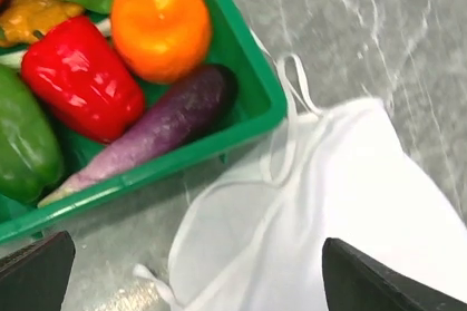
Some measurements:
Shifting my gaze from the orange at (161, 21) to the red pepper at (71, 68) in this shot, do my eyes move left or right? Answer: left
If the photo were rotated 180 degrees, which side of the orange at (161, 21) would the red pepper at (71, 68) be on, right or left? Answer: right
